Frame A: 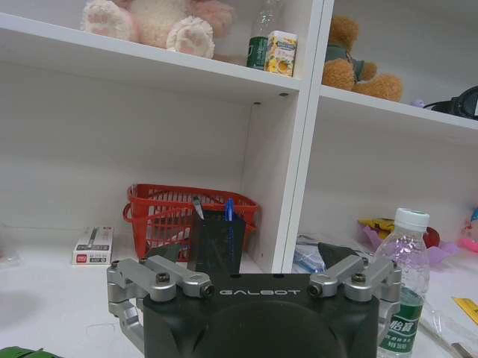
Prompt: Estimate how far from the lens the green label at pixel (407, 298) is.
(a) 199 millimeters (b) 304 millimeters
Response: (b)

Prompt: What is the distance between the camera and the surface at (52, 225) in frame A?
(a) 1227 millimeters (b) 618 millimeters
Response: (b)

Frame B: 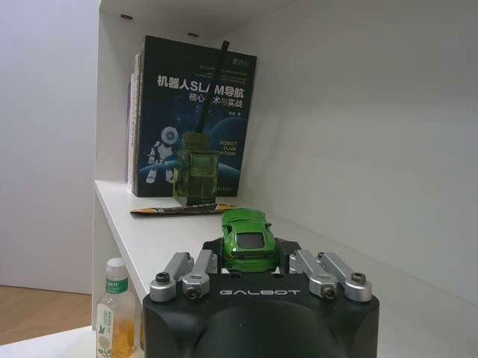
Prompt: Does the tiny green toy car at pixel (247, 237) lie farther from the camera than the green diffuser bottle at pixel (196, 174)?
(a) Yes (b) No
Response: (b)

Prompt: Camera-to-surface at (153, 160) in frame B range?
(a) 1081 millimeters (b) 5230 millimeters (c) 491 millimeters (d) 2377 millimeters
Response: (c)

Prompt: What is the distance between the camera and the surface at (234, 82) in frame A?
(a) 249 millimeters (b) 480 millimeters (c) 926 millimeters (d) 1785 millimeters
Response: (b)

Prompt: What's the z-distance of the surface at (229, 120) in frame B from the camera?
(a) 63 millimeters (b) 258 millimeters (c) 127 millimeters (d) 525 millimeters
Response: (d)

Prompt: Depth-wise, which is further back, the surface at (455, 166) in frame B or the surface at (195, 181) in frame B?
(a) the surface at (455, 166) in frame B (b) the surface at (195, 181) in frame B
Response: (b)

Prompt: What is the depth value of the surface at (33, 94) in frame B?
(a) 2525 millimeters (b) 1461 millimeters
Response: (b)

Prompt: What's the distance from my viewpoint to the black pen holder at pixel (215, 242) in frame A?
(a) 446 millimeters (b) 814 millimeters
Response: (a)

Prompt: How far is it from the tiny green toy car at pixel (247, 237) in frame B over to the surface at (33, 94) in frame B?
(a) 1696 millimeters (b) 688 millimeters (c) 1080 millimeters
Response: (a)

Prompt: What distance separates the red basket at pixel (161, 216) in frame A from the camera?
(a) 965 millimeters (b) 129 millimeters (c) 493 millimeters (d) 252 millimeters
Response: (c)

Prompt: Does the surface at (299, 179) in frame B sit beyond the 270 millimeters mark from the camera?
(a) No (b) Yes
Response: (b)

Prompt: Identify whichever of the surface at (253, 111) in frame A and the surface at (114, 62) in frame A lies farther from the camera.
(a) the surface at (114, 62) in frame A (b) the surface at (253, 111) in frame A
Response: (b)

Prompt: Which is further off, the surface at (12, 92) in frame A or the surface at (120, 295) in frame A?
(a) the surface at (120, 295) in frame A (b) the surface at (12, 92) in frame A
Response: (b)

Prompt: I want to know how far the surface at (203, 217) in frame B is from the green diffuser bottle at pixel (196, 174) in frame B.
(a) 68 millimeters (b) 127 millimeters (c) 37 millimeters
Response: (a)

